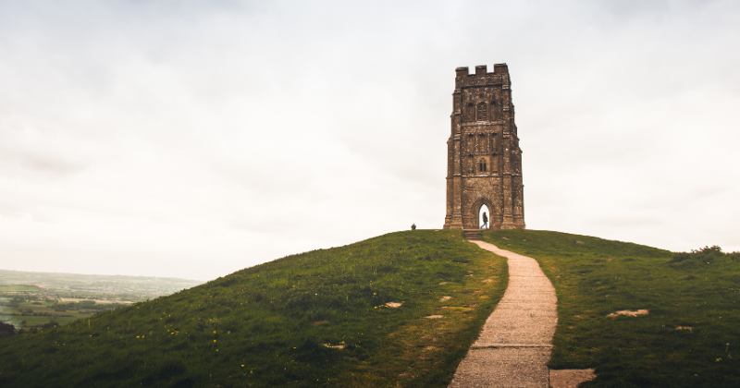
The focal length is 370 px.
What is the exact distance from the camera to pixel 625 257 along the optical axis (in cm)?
2830

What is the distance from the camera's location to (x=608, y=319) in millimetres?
12883

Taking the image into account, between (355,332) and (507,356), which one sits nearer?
(507,356)

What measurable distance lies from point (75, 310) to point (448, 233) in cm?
3766

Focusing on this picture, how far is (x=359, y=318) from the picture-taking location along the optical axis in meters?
15.0

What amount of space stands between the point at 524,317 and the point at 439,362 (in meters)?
5.25

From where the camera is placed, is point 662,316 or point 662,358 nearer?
point 662,358

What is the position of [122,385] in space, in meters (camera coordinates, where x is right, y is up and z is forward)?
(-6.52, -5.06, 9.88)

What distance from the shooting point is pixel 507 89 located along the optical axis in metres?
50.8

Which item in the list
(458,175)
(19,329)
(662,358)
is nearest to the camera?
(662,358)

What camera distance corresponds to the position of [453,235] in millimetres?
39094

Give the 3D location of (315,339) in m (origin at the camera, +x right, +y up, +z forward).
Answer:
(-1.76, -4.74, 12.19)

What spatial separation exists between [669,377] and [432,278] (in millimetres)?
13785

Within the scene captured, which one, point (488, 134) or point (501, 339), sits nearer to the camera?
point (501, 339)

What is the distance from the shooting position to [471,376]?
9102mm

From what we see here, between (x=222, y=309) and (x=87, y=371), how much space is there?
592 centimetres

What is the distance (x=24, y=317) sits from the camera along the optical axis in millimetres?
29125

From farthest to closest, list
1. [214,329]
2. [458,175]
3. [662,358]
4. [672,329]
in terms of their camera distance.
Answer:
1. [458,175]
2. [214,329]
3. [672,329]
4. [662,358]

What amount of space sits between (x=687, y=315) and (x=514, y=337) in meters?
5.90

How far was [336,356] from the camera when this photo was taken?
11.0 m

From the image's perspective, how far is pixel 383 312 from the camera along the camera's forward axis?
15.6 m

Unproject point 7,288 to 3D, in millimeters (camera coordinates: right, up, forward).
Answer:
(-69753, -18262, 72188)

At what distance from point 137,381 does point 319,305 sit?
751 centimetres
